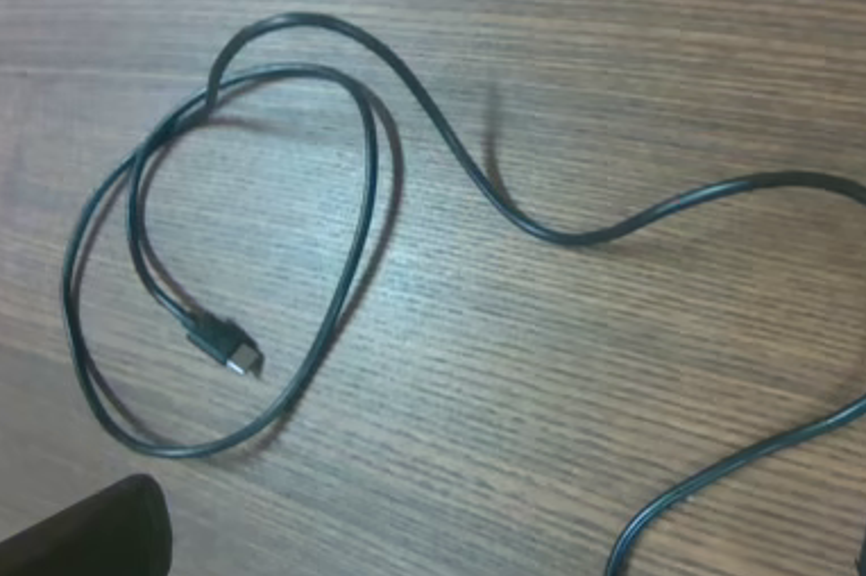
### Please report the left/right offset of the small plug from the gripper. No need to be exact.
Left: 0.10 m.

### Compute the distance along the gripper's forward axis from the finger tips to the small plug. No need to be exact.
0.13 m.

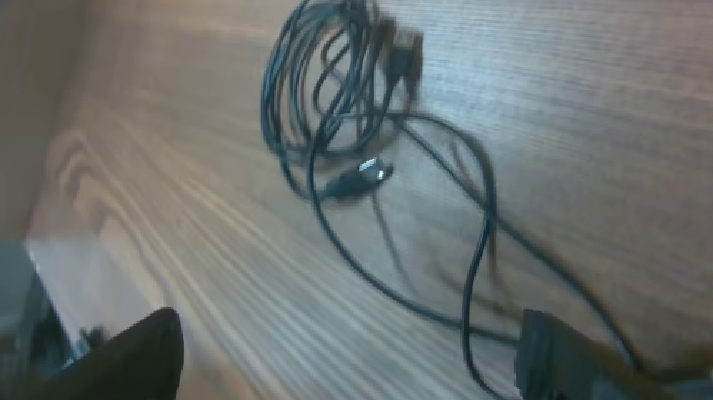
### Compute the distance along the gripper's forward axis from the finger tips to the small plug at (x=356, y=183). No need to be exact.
0.18 m.

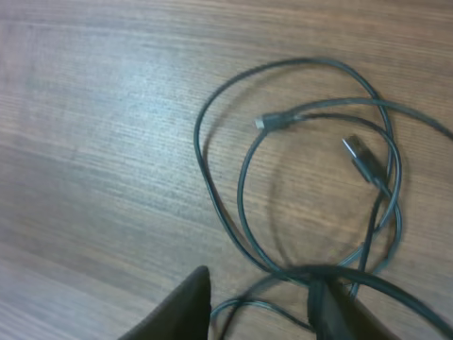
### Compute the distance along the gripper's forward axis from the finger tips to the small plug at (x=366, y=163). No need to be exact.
0.10 m.

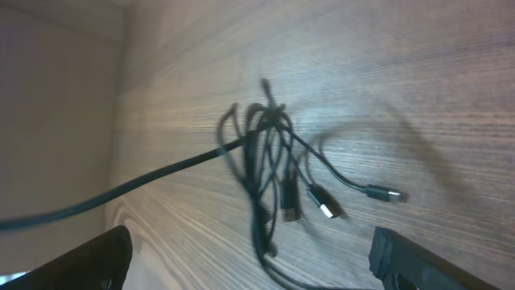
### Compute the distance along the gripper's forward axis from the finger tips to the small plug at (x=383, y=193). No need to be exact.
0.09 m.

